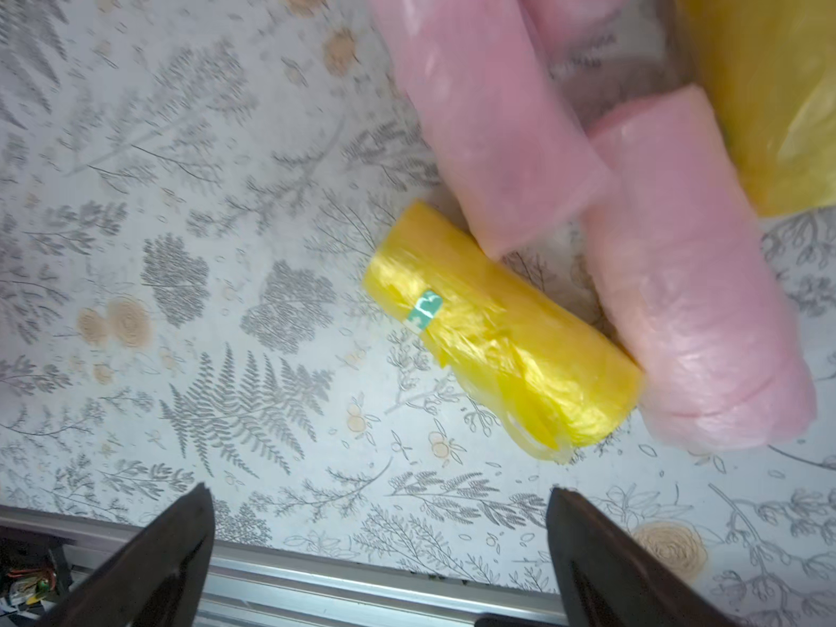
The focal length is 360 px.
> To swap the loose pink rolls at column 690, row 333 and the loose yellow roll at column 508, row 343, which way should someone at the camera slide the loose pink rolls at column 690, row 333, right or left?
left
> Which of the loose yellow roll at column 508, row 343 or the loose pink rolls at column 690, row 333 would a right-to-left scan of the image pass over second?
the loose yellow roll
